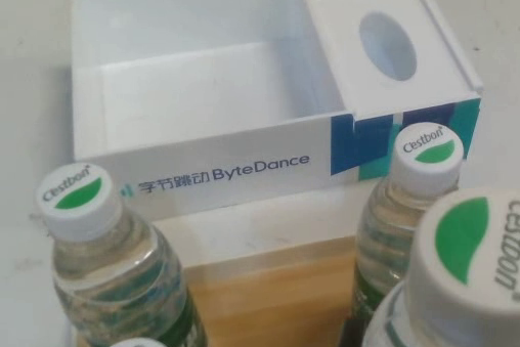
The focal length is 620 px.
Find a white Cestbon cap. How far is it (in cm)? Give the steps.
Pixel: (80, 206)
Edges: (63, 167), (95, 238)
Apparent size = √((95 - 63)² + (238 - 167)²) = 78 px
Physical size ≈ 3.4 cm
Distance = focal length · physical size / apparent size = 620 · 3.4 / 78 = 27.0 cm
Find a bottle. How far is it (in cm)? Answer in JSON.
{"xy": [121, 289], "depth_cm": 28.9}
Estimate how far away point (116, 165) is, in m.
0.433
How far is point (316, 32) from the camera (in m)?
0.512
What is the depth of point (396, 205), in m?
0.303
